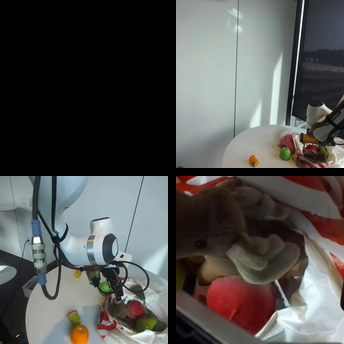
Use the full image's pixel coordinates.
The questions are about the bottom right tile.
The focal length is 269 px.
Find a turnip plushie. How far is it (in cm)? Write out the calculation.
Position in the image: (241, 301)
Opposite edges: (214, 280), (271, 314)
Size in pixels = sqrt((271 - 214)^2 + (314 - 280)^2) = 66 px
Real size ≈ 7.0 cm
Distance from the camera = focal length * real size / size in pixels = 269 * 7.0 / 66 = 28.5 cm
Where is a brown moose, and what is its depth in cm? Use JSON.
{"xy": [189, 222], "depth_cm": 16.9}
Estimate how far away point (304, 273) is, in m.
0.263
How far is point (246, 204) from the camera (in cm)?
20.0
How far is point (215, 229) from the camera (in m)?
0.173
